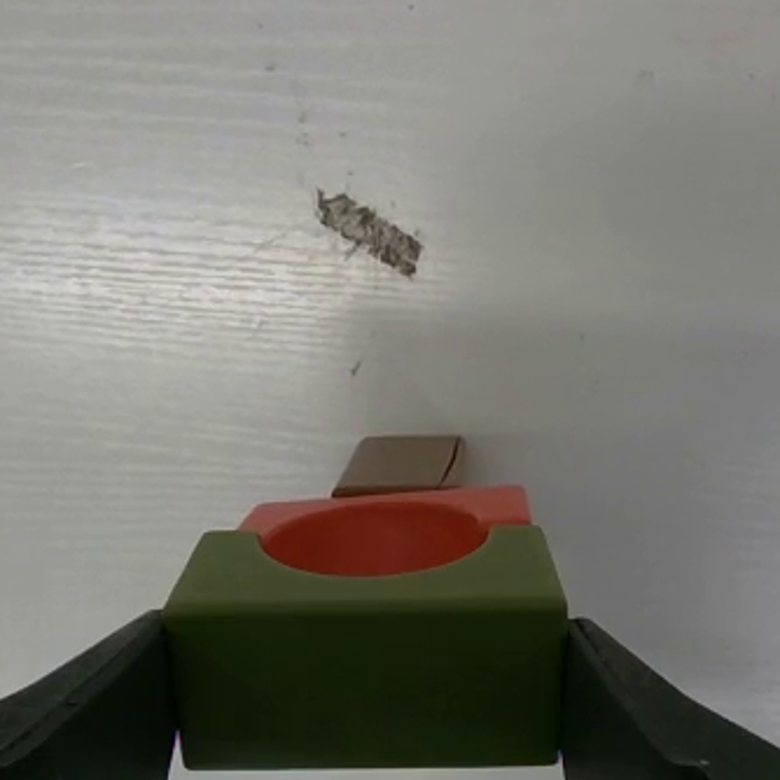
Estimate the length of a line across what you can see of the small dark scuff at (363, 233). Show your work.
True span ≈ 3.0 cm
Edge pixels: (317, 208), (417, 263)
Apparent span = √((417 - 317)² + (263 - 208)²) = 114 px
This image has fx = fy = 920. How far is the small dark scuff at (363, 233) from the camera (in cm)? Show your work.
Distance = focal length × true span / apparent span = 920 × 3.0 / 114 = 24.2 cm
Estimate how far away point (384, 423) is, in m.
0.256
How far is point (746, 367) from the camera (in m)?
0.245
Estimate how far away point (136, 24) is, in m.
0.232
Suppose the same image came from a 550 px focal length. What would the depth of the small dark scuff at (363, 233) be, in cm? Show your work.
Distance = focal length × true span / apparent span = 550 × 3.0 / 114 = 14.5 cm
